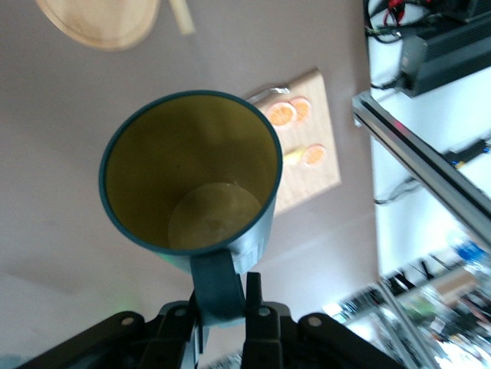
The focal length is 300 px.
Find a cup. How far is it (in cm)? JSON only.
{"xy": [189, 174], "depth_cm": 19.3}
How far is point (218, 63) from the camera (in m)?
0.466
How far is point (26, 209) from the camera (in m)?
0.537
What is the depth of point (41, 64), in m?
0.389
